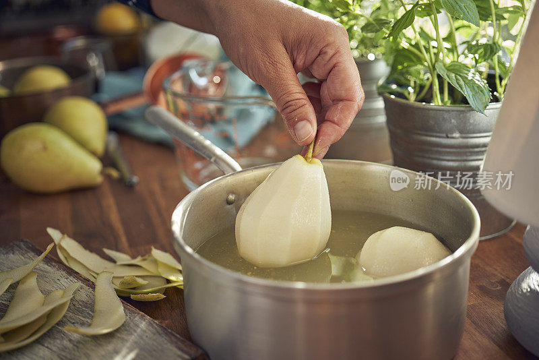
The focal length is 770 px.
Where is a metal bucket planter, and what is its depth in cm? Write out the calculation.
Location: (446, 149)
Edge pixels: (385, 94), (513, 224)
Size in pixels = sqrt((513 - 385)^2 + (224 - 94)^2) = 182 px
Actual size: about 14.9 cm
Depth = focal length * actual size / size in pixels = 770 * 14.9 / 182 = 63.0 cm
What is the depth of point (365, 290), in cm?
46.1
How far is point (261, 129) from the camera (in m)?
0.867
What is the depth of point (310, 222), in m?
0.552
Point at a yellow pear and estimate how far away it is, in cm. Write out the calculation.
Location: (80, 122)
Edge pixels: (54, 103), (105, 141)
Size in pixels = sqrt((105 - 54)^2 + (141 - 103)^2) = 64 px
Actual size: about 6.6 cm
Depth = focal length * actual size / size in pixels = 770 * 6.6 / 64 = 79.4 cm
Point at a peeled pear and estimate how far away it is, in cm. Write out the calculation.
Location: (286, 216)
Edge pixels: (256, 264), (319, 160)
Size in pixels = sqrt((319 - 256)^2 + (264 - 160)^2) = 122 px
Actual size: about 8.7 cm
Depth = focal length * actual size / size in pixels = 770 * 8.7 / 122 = 54.9 cm
